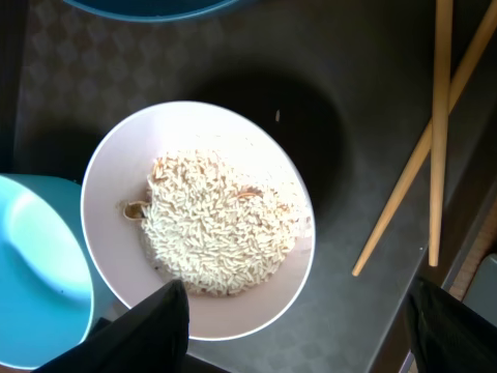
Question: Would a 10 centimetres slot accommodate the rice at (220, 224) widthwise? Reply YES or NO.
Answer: YES.

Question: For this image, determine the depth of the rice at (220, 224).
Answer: 19.2 centimetres.

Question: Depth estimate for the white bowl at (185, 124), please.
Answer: 17.7 centimetres.

